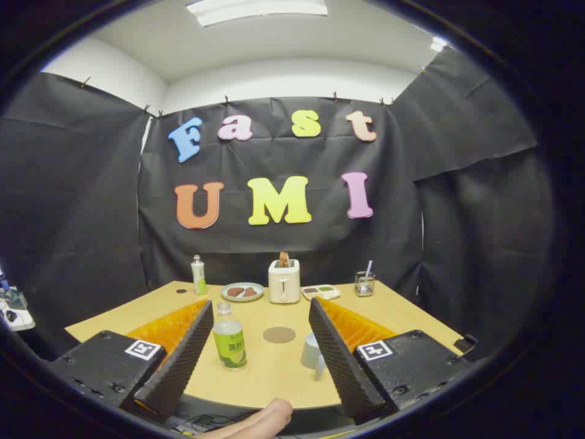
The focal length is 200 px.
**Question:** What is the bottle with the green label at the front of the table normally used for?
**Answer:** It is normally used for holding a drink.

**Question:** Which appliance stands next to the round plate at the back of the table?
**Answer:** The white toaster.

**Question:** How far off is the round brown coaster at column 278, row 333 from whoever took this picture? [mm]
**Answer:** It's about 458 millimeters away.

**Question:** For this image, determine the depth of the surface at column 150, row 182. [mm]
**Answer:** 965 millimeters, roughly.

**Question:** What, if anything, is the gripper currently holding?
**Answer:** The gripper is not holding anything.

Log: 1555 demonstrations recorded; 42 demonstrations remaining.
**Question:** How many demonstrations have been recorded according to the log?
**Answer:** 1555 demonstrations

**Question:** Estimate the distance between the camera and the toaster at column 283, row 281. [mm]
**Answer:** The camera is 697 millimeters from the toaster at column 283, row 281.

